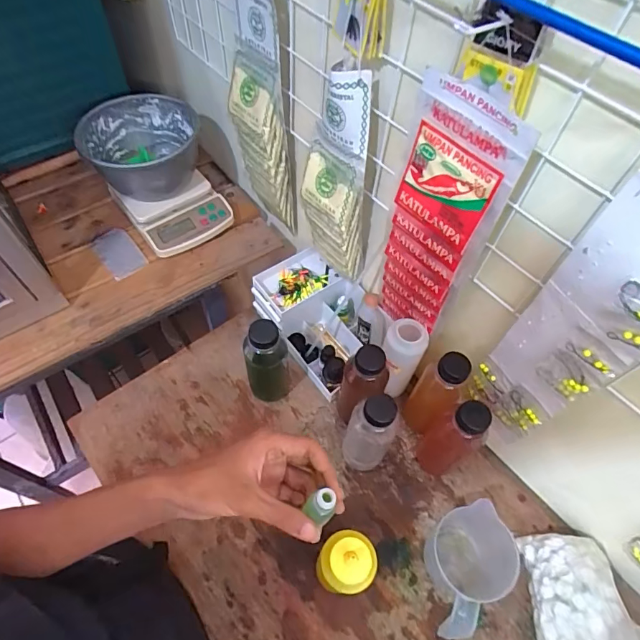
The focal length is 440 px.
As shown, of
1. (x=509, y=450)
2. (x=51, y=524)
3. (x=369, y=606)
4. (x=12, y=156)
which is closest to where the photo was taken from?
(x=51, y=524)

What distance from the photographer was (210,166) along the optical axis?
0.93m

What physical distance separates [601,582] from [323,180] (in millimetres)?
613

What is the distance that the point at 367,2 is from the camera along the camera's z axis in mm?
412

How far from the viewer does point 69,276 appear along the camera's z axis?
29.12 inches

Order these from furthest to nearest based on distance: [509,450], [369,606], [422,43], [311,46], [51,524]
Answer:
[509,450] > [369,606] > [311,46] > [422,43] > [51,524]

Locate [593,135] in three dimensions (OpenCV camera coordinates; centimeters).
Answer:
(21.6, -14.5, 34.8)

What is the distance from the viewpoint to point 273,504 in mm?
355

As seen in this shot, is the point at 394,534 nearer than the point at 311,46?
No

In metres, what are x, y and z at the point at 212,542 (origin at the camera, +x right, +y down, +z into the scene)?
(-0.152, 0.312, 0.621)

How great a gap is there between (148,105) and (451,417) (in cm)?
73.0

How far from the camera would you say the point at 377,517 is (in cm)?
65.3

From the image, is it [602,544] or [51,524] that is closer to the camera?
[51,524]

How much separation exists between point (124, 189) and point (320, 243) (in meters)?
0.35

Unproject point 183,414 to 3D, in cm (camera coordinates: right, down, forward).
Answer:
(-22.4, 15.4, 72.1)

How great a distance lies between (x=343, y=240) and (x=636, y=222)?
0.36 m

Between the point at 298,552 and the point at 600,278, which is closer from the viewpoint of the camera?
the point at 600,278

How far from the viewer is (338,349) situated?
0.79m

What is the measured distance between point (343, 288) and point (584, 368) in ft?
1.36

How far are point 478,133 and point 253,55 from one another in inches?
14.69

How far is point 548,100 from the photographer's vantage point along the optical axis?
0.36 m

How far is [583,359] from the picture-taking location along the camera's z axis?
0.42m

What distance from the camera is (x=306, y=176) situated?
605mm
